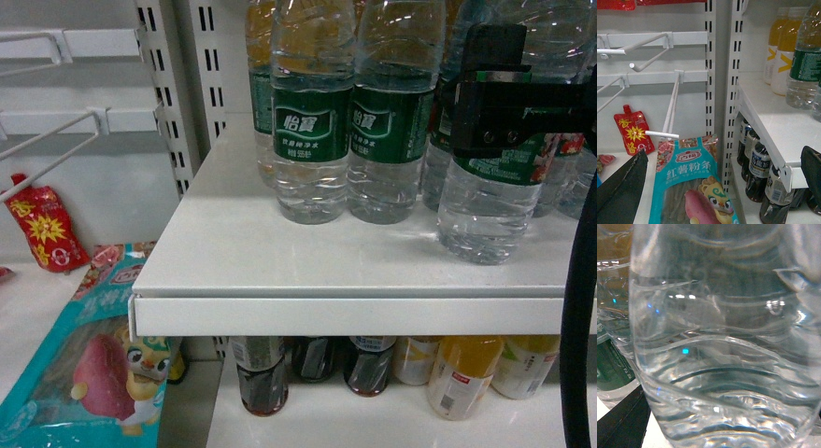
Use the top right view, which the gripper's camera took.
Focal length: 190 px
Q1. Checking: how far is the surface at (671,170) from my camera right now?
A1. 52.0 centimeters.

Q2. How far is it from the teal noodle packet at (693,187) over to the surface at (650,27)?
A2. 40.2 centimeters.

Q3. how far is it the surface at (727,163) to the surface at (671,170)
A3. 26.0 centimeters.

Q4. Looking at this photo, what's the depth of the surface at (643,82)?
A4. 49.9 centimeters.

Q5. Depth of the teal noodle packet at (693,187) from the viewer?
A5. 44.3 centimeters.

Q6. What's the depth to the surface at (690,67)?
A6. 52.5 centimeters.

Q7. Range to the surface at (727,163)?
A7. 70.8 centimeters.

